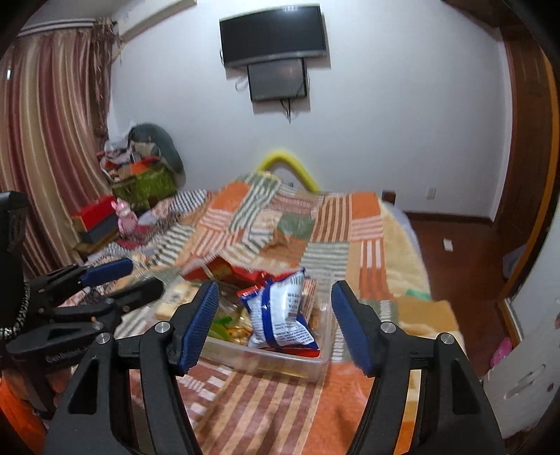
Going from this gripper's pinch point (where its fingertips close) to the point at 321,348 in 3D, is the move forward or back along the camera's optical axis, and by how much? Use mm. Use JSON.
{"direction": "forward", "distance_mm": 83}

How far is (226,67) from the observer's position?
1188 mm

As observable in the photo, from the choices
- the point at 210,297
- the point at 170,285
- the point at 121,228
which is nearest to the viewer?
the point at 210,297

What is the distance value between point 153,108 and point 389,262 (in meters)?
2.067

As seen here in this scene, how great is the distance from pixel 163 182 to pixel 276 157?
38.32 inches

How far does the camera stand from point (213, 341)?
22.6 cm

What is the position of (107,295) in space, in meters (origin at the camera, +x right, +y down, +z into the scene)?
(-0.114, 0.043, 0.112)

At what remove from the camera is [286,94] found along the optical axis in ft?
4.063

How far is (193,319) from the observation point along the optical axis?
8.2cm

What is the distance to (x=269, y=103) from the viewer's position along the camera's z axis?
1.355m

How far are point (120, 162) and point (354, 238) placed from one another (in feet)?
6.011

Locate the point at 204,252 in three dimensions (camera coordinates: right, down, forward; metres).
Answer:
(-0.222, 0.063, 0.670)

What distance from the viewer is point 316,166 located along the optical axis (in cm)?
155.9

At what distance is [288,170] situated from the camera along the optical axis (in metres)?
1.602

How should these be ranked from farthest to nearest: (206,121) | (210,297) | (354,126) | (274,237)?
(206,121) > (354,126) > (274,237) > (210,297)

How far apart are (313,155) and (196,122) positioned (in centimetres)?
97.8

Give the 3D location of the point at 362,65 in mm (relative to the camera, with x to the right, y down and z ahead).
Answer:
(607, -1146, 1060)

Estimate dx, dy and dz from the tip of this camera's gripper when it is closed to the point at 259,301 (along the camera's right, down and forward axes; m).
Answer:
(-0.017, 0.041, 0.105)

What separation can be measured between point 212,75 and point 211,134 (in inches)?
19.62

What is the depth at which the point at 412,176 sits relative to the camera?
1415 mm

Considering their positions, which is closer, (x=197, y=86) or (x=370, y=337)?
(x=370, y=337)

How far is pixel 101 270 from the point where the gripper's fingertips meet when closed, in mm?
162

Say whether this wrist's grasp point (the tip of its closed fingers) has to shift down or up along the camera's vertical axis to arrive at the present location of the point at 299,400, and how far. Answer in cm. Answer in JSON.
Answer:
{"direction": "down", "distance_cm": 17.1}

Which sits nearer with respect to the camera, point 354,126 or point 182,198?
point 182,198

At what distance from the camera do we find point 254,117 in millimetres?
1434

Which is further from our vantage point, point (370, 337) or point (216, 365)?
point (216, 365)

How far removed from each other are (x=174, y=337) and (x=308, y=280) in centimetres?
24.3
